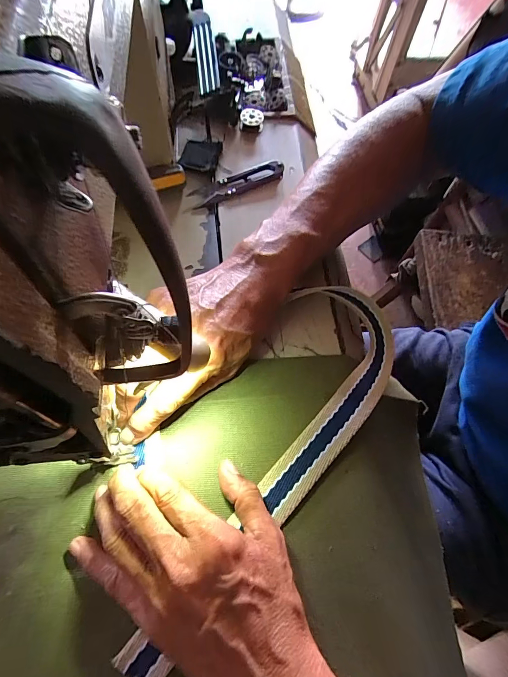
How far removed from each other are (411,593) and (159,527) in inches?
7.48

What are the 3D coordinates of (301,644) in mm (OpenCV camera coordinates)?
(24, 159, 169)

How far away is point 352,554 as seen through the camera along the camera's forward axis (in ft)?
0.74

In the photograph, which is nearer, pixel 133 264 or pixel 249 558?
pixel 249 558

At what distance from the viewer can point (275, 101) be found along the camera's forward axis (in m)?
0.42

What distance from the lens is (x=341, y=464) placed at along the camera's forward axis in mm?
246

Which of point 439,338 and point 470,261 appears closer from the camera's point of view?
point 439,338

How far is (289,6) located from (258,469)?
256.1 centimetres

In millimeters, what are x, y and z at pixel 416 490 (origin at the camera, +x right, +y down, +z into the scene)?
(132, 124, 278)

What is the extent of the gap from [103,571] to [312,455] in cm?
14.9

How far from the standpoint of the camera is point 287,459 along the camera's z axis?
9.54 inches

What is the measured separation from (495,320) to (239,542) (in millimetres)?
292

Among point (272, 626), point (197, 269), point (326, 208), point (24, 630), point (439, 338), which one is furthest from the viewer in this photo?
point (439, 338)

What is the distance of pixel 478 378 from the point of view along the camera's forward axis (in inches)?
13.14

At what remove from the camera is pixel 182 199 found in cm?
36.0

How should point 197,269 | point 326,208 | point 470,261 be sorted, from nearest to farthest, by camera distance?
point 326,208
point 197,269
point 470,261

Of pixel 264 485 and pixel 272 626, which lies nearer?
pixel 272 626

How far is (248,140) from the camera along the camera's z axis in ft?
1.32

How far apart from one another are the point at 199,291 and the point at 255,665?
0.21 metres

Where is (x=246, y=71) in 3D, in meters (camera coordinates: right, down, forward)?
(-0.009, -0.307, 0.442)

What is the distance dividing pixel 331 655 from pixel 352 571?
0.157 ft

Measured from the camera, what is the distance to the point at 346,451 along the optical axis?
0.25m

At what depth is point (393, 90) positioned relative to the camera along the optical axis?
5.550ft
